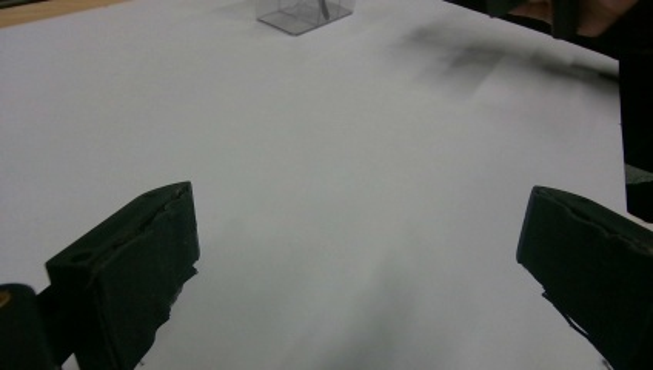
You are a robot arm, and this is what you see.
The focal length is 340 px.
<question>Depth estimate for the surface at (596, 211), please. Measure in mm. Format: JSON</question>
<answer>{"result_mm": 75}</answer>
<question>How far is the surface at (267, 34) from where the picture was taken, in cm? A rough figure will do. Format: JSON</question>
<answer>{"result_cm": 36}</answer>
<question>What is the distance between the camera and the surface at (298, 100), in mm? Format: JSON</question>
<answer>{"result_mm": 276}</answer>
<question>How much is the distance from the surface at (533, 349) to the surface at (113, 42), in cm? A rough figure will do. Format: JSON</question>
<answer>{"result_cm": 39}</answer>
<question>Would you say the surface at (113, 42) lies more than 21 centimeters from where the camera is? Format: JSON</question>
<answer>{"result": true}</answer>
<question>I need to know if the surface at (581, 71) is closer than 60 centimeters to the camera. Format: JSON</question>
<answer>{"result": true}</answer>
